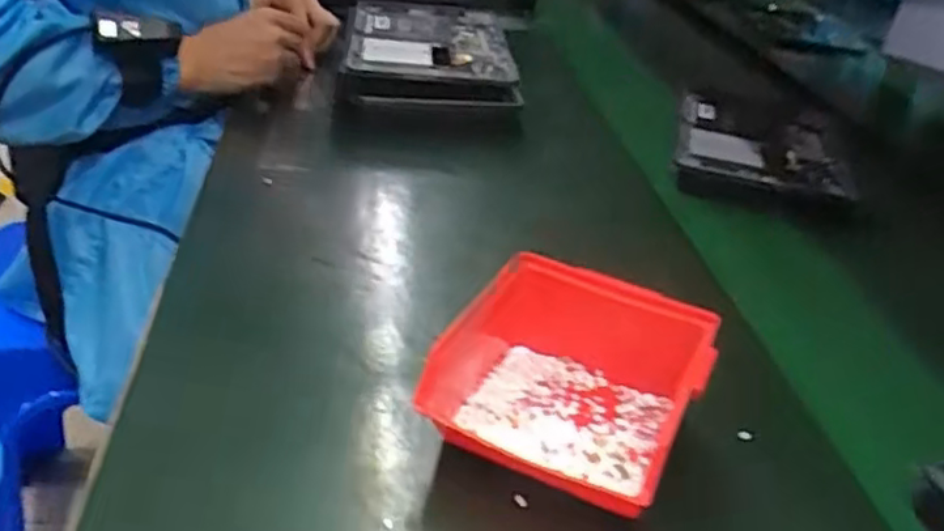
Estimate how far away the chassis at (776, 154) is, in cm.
89.5
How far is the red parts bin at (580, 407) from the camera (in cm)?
44.0
